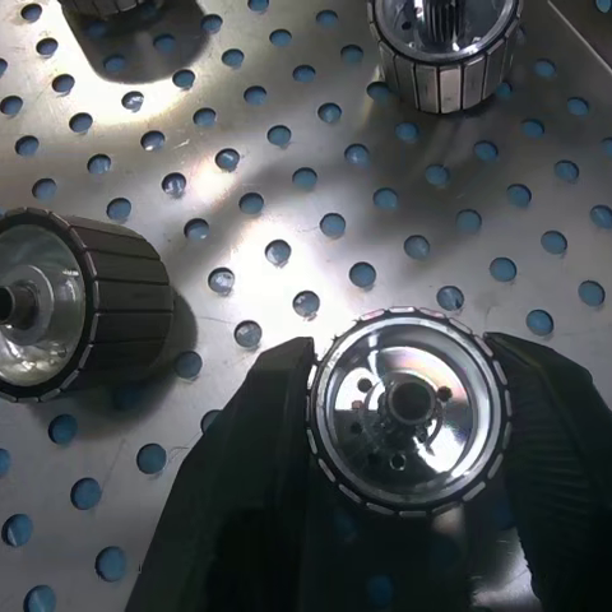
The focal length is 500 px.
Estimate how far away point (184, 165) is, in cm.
12.8
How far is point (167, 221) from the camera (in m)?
0.12
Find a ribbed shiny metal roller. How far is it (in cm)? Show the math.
Location: (444, 50)
Opposite edges: (380, 56), (511, 56)
Size in pixels = 511 - 380 = 131 px
Physical size: about 3.1 cm
Distance = focal length * physical size / size in pixels = 500 * 3.1 / 131 = 11.8 cm
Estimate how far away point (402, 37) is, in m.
0.12
